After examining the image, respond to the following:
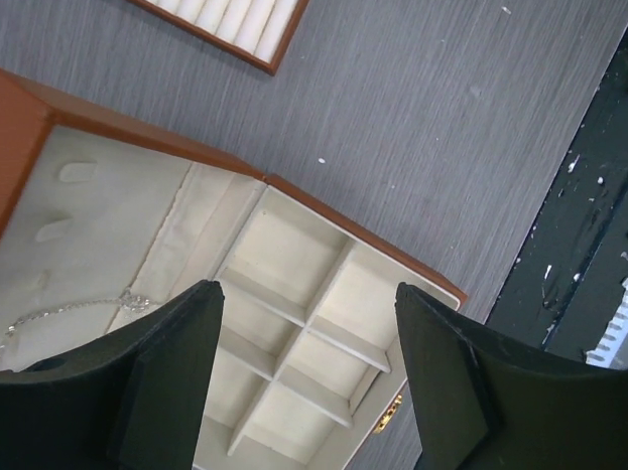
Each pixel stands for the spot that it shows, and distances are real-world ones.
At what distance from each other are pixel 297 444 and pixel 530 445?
1.162 feet

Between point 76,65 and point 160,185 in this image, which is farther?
point 76,65

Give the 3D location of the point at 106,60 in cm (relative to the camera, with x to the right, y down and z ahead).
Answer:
(-16.4, -13.7, 31.1)

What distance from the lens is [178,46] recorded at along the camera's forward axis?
310 millimetres

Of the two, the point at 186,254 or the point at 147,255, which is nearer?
the point at 147,255

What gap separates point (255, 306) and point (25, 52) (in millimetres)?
272

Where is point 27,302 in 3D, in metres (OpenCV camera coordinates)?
(-0.119, 0.028, 0.163)

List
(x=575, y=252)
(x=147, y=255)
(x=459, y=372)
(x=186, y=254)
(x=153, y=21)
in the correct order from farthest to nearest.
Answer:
(x=575, y=252) → (x=153, y=21) → (x=186, y=254) → (x=147, y=255) → (x=459, y=372)

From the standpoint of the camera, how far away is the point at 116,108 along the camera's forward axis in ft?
1.043

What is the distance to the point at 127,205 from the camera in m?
0.189

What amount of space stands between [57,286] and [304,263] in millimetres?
195

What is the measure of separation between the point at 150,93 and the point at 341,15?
0.163 meters

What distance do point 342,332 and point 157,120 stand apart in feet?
0.766

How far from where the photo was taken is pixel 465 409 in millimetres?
82

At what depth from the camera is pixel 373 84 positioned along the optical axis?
1.043 ft

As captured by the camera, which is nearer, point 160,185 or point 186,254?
point 160,185

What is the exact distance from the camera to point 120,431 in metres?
0.070

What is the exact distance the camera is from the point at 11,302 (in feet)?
0.506

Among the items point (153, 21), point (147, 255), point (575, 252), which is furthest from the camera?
point (575, 252)

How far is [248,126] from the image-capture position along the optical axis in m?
0.322

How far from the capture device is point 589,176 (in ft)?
1.092

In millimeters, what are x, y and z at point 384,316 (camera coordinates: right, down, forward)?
(62, 72, 348)

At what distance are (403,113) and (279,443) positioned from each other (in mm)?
318
